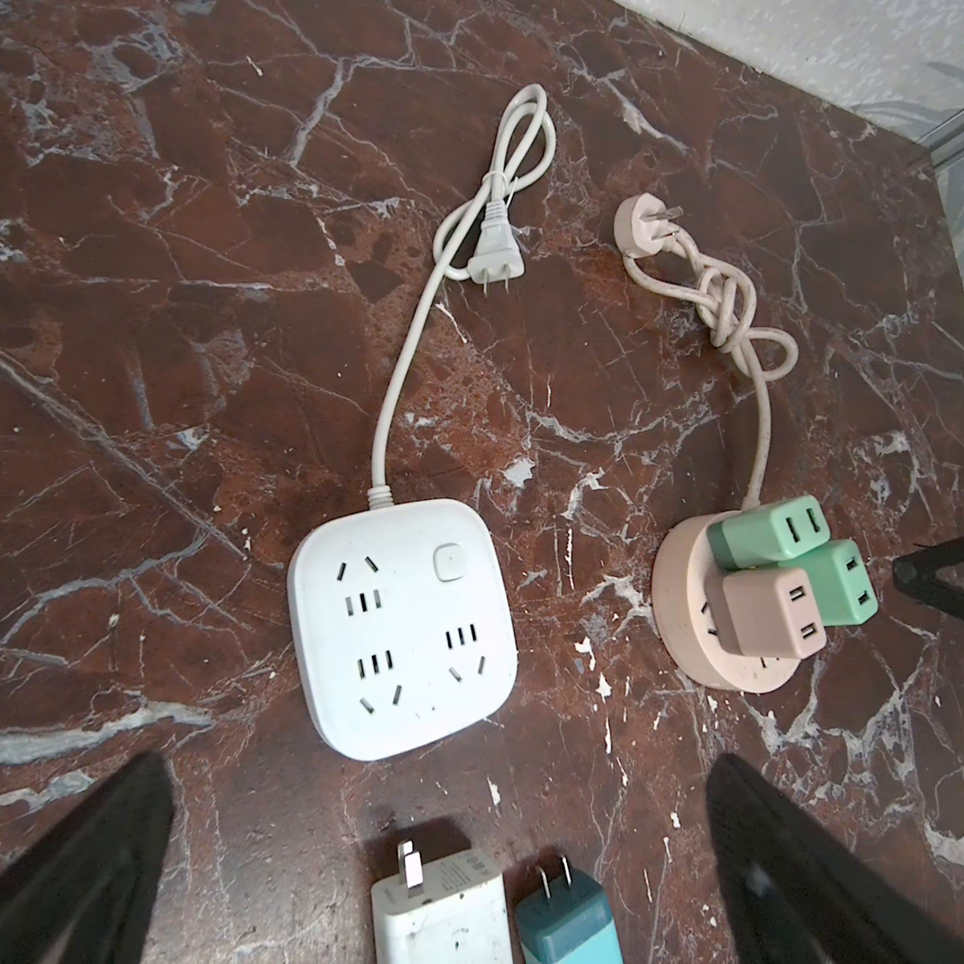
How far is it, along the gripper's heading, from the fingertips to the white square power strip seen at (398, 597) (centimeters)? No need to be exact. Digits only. 13
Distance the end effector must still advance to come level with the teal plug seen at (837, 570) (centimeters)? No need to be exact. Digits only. 18
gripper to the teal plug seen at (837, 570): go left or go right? right
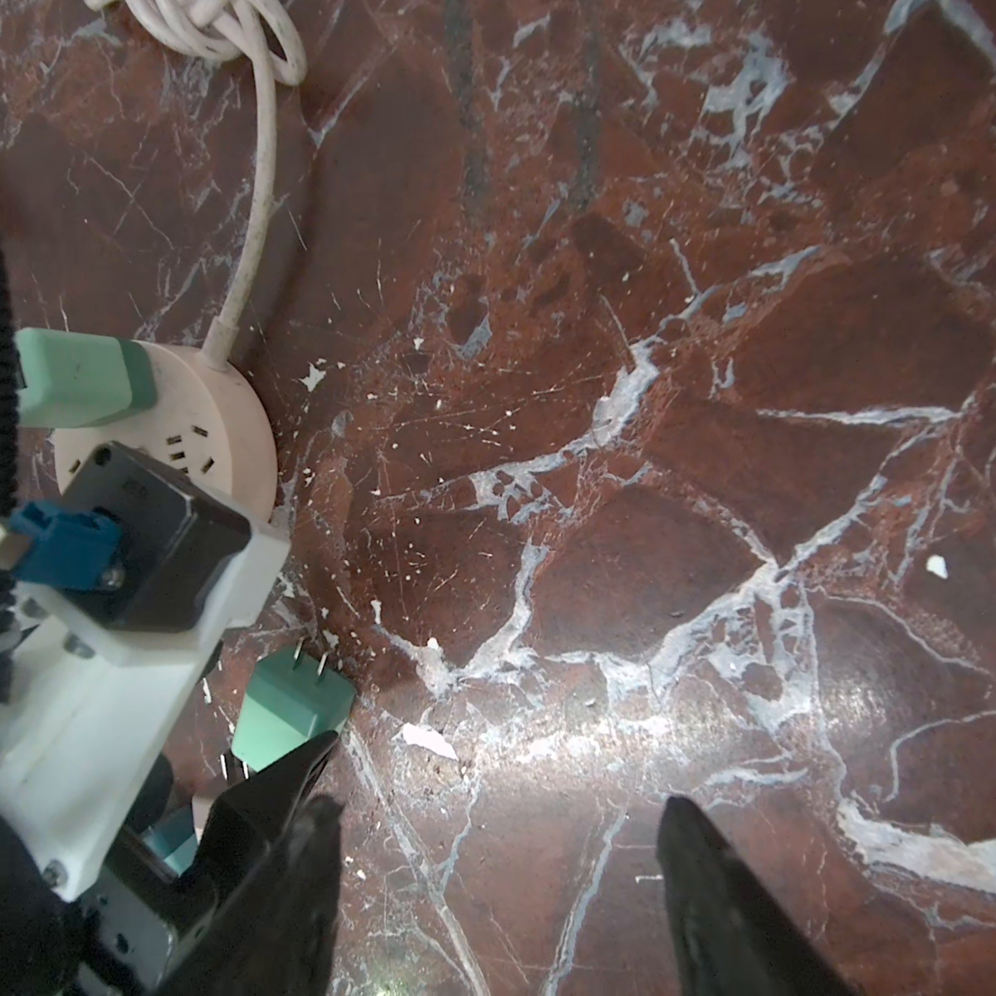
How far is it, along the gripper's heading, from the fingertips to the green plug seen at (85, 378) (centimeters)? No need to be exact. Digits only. 14
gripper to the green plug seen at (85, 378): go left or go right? left
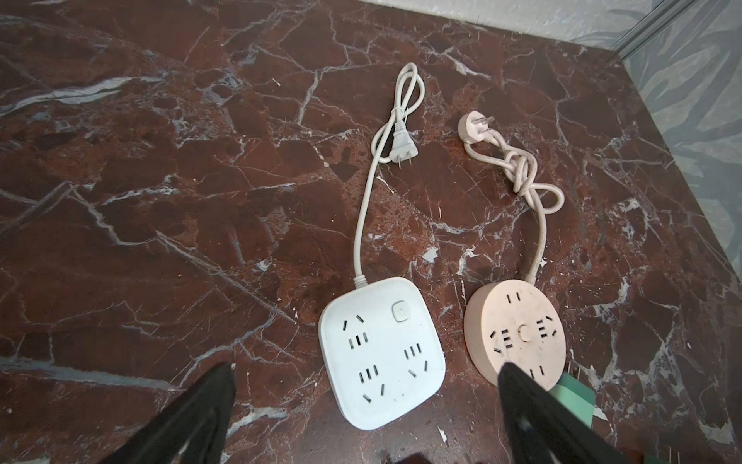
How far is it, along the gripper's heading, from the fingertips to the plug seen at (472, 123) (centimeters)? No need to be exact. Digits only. 29
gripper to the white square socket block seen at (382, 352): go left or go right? right
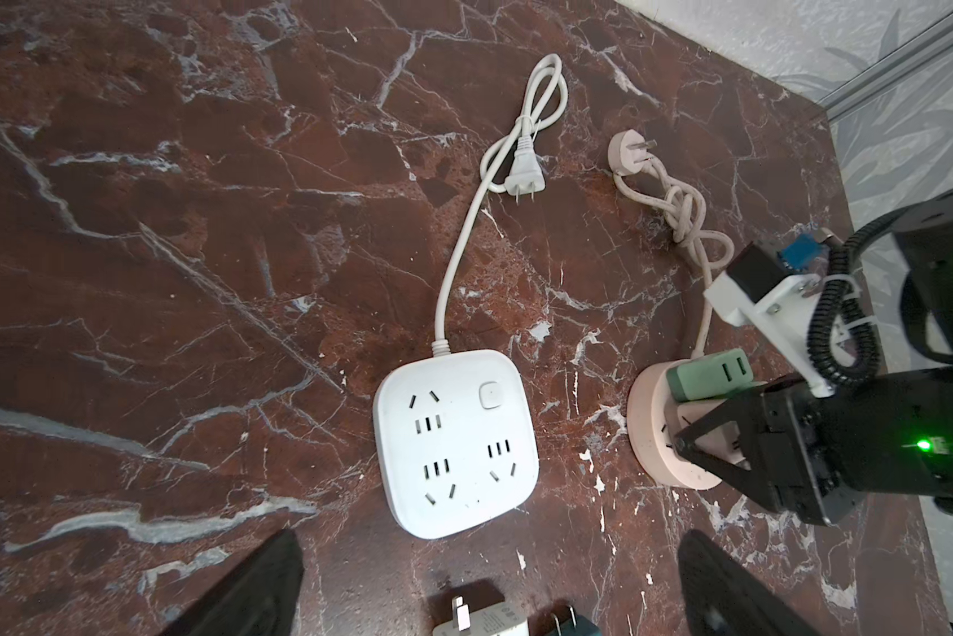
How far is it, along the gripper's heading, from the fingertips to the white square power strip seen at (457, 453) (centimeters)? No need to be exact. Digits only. 12
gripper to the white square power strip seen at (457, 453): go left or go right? left
